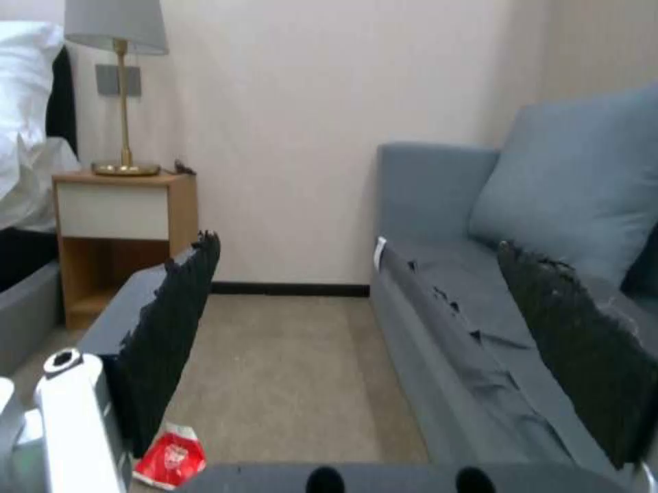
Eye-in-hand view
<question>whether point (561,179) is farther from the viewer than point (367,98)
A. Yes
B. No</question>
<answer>B</answer>
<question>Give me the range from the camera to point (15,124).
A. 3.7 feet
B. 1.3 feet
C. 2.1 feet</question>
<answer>A</answer>
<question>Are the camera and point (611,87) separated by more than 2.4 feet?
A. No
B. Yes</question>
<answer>B</answer>
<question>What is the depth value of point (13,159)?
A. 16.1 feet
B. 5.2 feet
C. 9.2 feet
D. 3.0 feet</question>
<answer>D</answer>
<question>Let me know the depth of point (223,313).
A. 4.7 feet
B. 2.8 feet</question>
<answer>A</answer>
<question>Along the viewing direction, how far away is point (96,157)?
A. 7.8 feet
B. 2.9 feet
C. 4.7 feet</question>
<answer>C</answer>
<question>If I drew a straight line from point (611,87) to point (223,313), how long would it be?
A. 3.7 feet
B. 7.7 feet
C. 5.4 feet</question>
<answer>C</answer>
